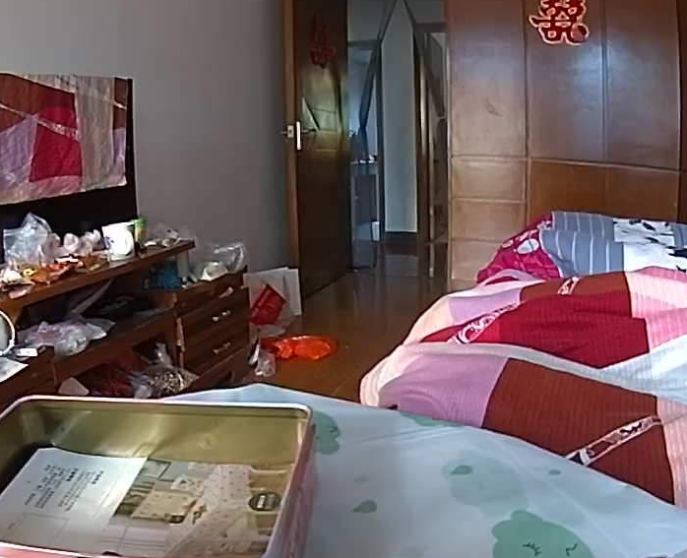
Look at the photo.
The scene depth at the point at x=402, y=30 is 4.01 meters.
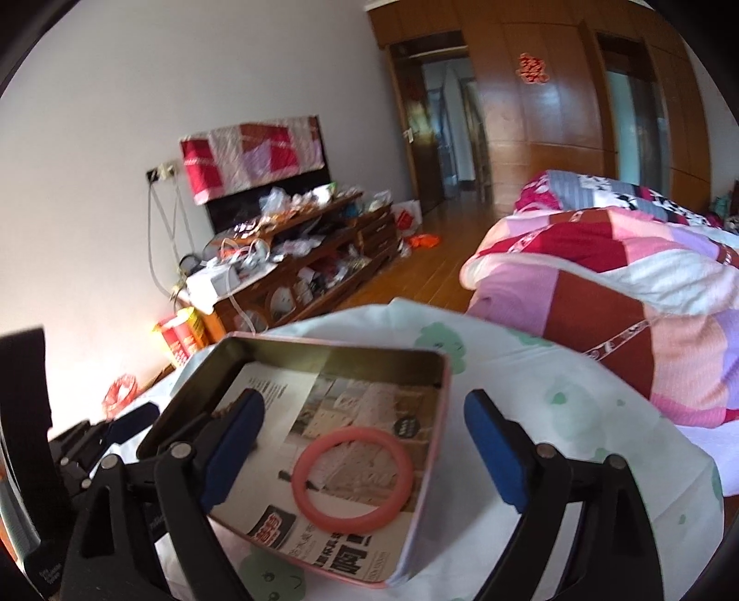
The scene depth at the point at x=183, y=434 is 0.14 meters.
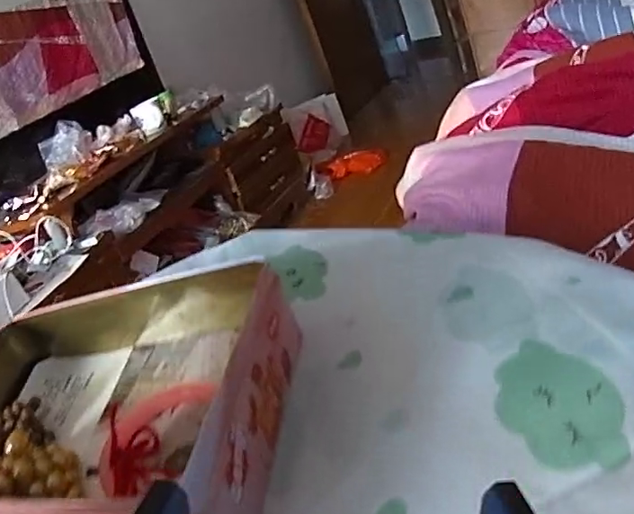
The scene depth at the point at x=447, y=354 is 0.23 meters.
